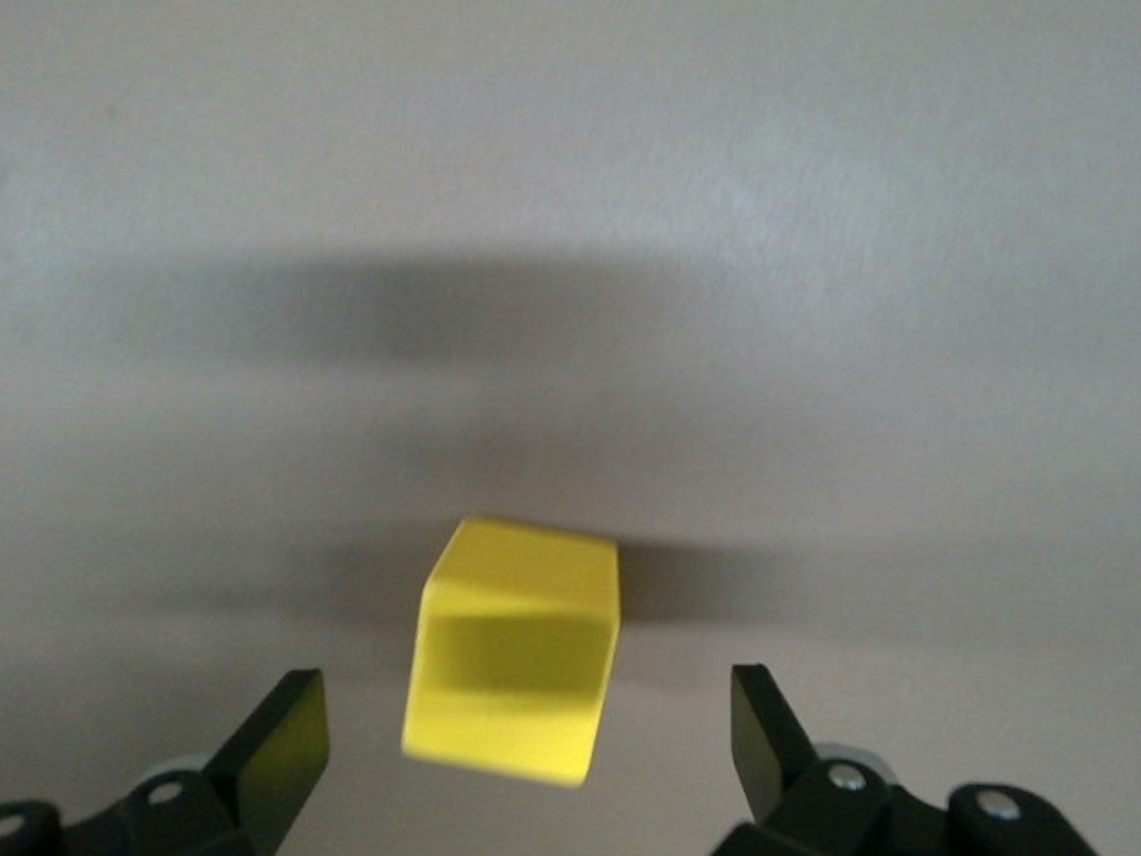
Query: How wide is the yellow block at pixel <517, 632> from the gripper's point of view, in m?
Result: 0.051m, roughly.
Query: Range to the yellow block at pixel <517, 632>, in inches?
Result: The camera is 7.0in from the yellow block at pixel <517, 632>.
